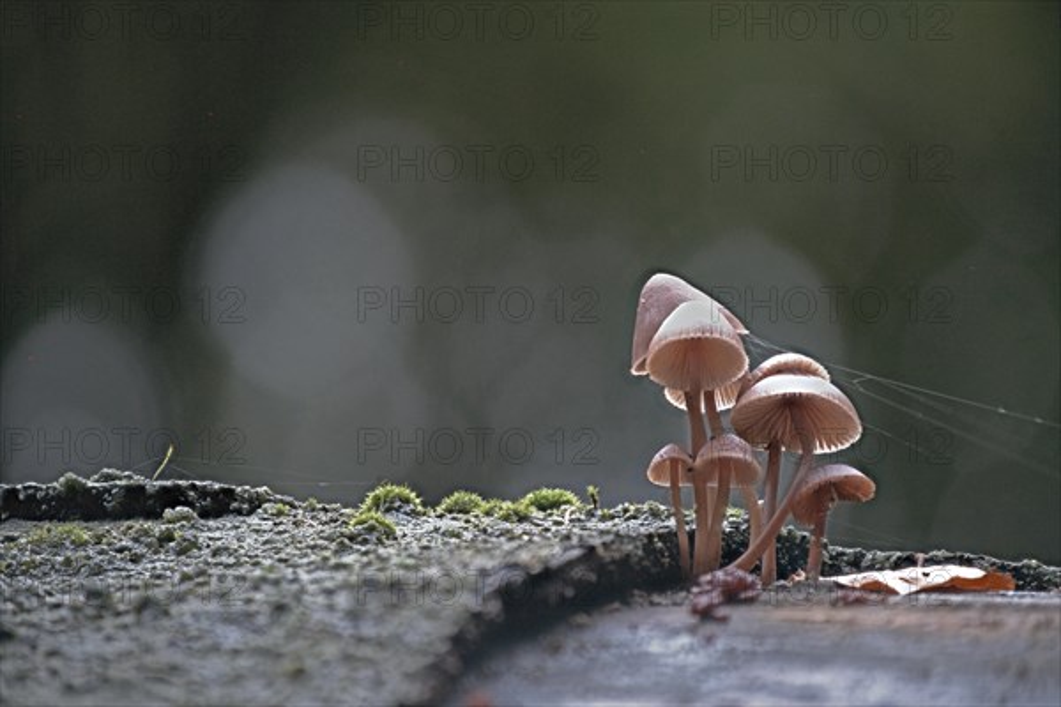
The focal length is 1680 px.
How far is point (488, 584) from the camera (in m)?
0.332
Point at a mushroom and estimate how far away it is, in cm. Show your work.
Location: (695, 373)
Opposite edges: (695, 299), (702, 564)
Size in pixels = sqrt((702 - 695)**2 + (564 - 299)**2) = 265 px
Real size ~ 6.2 cm
Distance from the camera = focal length * real size / size in pixels = 1680 * 6.2 / 265 = 39.3 cm
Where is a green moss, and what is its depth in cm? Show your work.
Location: (393, 501)
Opposite edges: (365, 499), (423, 502)
Size in pixels = sqrt((423 - 365)**2 + (502 - 499)**2) = 58 px
Real size ~ 1.6 cm
Distance from the camera = focal length * real size / size in pixels = 1680 * 1.6 / 58 = 46.3 cm
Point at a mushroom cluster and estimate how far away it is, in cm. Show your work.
Location: (759, 421)
Opposite edges: (660, 273), (816, 577)
Size in pixels = sqrt((816 - 660)**2 + (577 - 273)**2) = 342 px
Real size ~ 8.0 cm
Distance from the camera = focal length * real size / size in pixels = 1680 * 8.0 / 342 = 39.3 cm
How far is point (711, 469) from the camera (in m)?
0.383
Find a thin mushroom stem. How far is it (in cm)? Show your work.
Location: (699, 485)
Opposite edges: (695, 391), (702, 571)
Size in pixels = sqrt((702 - 695)**2 + (571 - 391)**2) = 180 px
Real size ~ 4.2 cm
Distance from the camera = focal length * real size / size in pixels = 1680 * 4.2 / 180 = 39.2 cm
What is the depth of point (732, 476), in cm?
38.8
